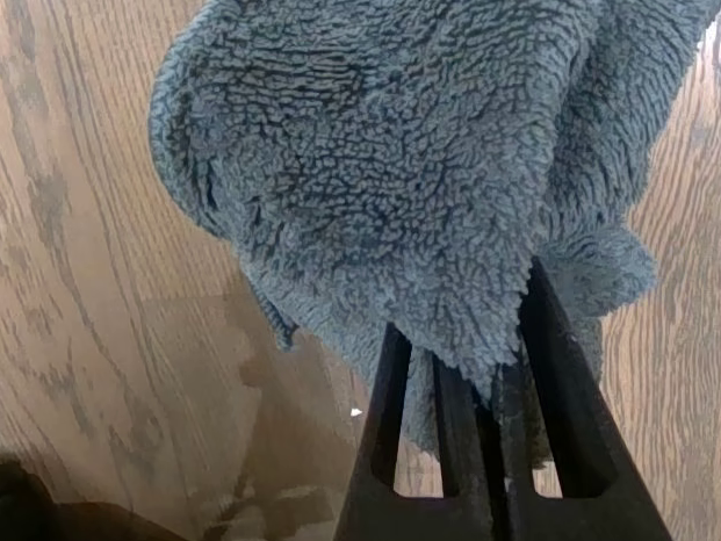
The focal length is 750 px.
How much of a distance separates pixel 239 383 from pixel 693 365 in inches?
12.00

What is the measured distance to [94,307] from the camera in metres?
0.502

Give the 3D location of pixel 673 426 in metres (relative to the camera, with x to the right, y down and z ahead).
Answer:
(0.216, 0.107, 0.494)

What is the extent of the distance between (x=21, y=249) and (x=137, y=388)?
0.387 ft

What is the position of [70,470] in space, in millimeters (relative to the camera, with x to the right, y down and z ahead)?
(-210, 146, 551)

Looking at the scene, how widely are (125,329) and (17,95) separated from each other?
0.158 meters

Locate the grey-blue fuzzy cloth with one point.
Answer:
[431,102]

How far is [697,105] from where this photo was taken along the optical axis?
0.421 metres

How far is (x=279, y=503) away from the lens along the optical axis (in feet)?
1.787

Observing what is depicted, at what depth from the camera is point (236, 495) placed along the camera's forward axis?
0.546 m

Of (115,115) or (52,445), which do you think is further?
(52,445)

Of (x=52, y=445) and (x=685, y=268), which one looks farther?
(x=52, y=445)

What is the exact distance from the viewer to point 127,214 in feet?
1.564

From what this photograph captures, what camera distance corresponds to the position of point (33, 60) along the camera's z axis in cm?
44.7

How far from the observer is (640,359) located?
18.83 inches

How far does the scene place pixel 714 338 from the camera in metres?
0.469

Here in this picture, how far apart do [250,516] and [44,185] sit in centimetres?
27.1

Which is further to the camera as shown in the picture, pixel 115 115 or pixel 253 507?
pixel 253 507
